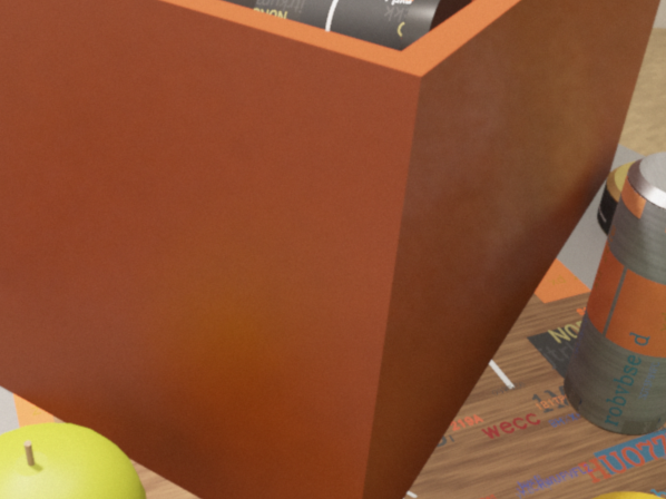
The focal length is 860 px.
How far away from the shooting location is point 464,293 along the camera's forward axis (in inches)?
13.75

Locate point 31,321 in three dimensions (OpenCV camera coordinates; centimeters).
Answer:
(-13.2, 3.1, 37.5)

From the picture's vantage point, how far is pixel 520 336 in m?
0.48

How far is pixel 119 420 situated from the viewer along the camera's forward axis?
0.38 metres

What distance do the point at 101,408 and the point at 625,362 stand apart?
0.24 m

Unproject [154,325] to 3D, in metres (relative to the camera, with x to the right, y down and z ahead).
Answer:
(-0.069, 0.029, 0.331)

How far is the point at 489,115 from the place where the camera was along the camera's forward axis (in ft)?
0.95

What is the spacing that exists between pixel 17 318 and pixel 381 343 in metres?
0.19

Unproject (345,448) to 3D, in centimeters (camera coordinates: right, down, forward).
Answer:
(0.5, 7.1, 30.7)

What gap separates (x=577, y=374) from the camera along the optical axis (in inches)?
16.60

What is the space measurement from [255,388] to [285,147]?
0.10 metres

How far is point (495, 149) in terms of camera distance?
0.31m

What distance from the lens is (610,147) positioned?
0.59 meters

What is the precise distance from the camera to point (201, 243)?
0.29m

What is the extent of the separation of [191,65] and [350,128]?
0.182 ft

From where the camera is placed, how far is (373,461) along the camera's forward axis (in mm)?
313
